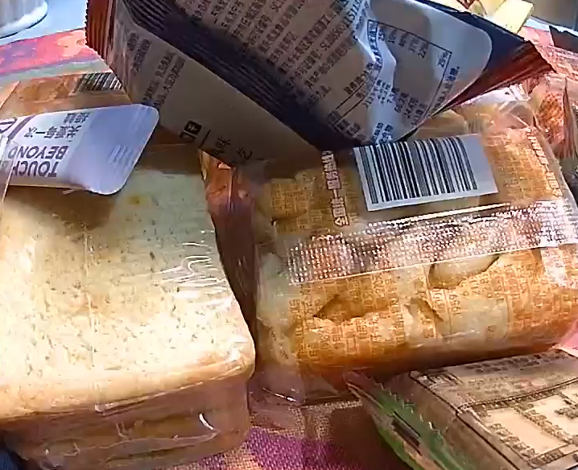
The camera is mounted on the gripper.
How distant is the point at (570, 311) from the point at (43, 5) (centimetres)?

40.2 centimetres.

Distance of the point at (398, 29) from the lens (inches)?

3.7 inches.

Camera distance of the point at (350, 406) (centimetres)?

11.6 centimetres.

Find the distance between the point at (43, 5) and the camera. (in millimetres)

333 millimetres.

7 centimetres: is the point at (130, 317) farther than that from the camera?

Yes.

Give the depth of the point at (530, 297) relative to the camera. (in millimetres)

95 millimetres.

